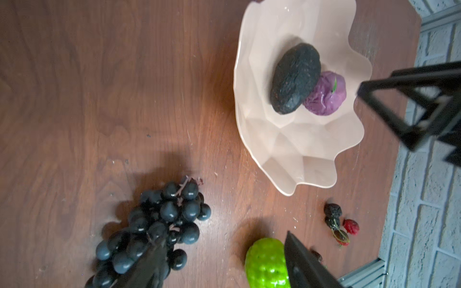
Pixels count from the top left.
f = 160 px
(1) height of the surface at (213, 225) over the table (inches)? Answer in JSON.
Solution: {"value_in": 0.0}
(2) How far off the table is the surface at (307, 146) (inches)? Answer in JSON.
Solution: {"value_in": 1.5}
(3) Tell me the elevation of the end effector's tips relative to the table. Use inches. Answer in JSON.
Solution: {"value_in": 5.0}
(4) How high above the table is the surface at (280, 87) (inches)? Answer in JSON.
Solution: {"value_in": 1.3}
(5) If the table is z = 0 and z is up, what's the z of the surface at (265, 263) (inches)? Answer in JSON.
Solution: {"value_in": 1.9}
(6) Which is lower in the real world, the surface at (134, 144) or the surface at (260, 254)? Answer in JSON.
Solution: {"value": "surface at (134, 144)"}
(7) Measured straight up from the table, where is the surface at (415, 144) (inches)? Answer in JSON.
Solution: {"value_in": 6.0}
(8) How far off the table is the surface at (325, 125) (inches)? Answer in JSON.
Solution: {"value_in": 1.4}
